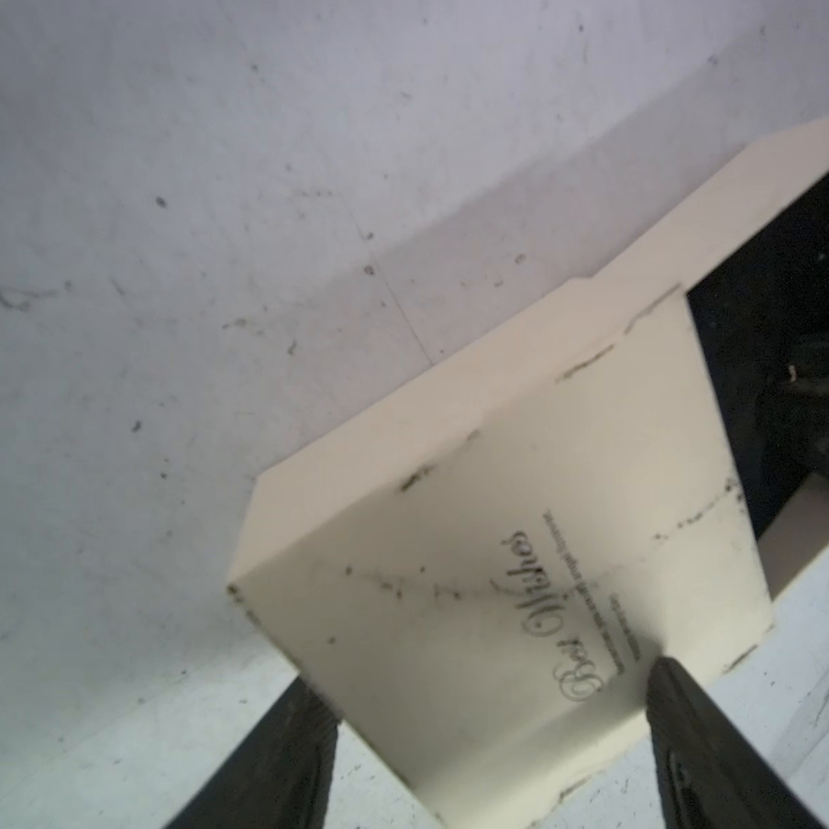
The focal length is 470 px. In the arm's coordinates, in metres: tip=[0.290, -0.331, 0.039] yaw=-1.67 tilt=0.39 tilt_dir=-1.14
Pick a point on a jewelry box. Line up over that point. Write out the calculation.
Jewelry box: pixel (515, 501)
Where the gripper would land: (473, 676)
Offset right in the picture ~ 0.002 m
Offset up in the picture ~ 0.042 m
Picture right, in the arm's axes = (cos(yaw), sin(yaw)) = (cos(-1.67), sin(-1.67)) = (-0.099, -0.995)
Picture up, in the arm's axes = (-sin(yaw), cos(yaw)) = (0.995, -0.099)
Move = offset right * picture right + offset up * picture up = 0.002 * (-0.099, -0.995) + 0.042 * (0.995, -0.099) = (0.042, -0.006) m
Target = tip + move = (0.290, -0.331) + (0.042, -0.006) = (0.332, -0.337) m
Length of the move = sqrt(0.042**2 + (-0.006)**2) = 0.042 m
Lined up before the move (within 0.02 m)? 0.042 >= 0.02, so no
